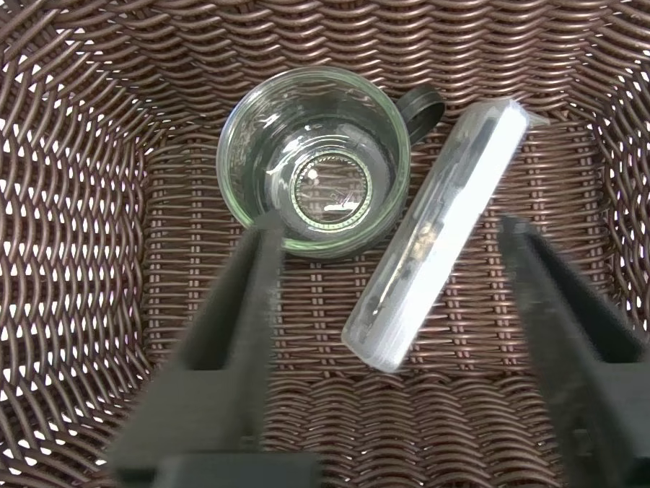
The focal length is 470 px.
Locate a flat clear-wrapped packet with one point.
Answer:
(443, 226)

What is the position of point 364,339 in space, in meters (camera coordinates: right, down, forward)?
(0.018, 0.042, 0.205)

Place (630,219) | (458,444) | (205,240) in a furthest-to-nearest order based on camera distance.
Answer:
(205,240) > (630,219) > (458,444)

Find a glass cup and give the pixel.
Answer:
[312,161]

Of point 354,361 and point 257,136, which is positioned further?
point 354,361

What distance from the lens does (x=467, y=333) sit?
0.218m

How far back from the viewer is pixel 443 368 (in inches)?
8.57

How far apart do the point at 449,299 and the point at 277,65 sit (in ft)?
0.439

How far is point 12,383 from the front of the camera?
7.08 inches

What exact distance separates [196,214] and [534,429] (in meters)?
0.187

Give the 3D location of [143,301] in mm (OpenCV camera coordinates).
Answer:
(-91, 29, 242)

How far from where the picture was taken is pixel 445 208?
0.204 metres

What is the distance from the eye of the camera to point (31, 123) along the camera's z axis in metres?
0.193

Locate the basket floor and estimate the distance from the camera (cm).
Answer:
(37,196), 19.6 cm

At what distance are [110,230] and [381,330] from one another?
13.7cm

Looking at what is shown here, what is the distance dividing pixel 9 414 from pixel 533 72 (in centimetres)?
25.2

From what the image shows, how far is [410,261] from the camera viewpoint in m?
0.204

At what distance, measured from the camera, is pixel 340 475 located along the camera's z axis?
0.539ft

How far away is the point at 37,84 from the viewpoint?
19.4cm

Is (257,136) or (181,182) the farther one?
(181,182)
